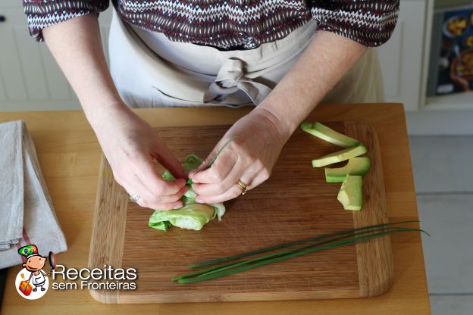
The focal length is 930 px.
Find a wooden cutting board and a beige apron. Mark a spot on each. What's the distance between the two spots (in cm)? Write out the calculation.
Wooden cutting board: at (249, 231), depth ≈ 121.9 cm
Beige apron: at (220, 71), depth ≈ 133.7 cm
Offset in the image plane ≈ 22.4 cm
Depth offset = 133.7 - 121.9 = 11.8 cm
Straight-line distance = √(offset in the image plane² + depth offset²) = √(22.4² + 11.8²) = 25.3 cm
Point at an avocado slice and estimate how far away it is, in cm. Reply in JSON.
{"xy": [328, 134], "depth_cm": 131.2}
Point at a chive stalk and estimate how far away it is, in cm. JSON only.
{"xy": [283, 252], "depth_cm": 118.6}
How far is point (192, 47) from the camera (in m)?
1.320
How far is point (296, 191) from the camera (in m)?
1.257
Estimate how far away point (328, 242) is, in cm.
120.2
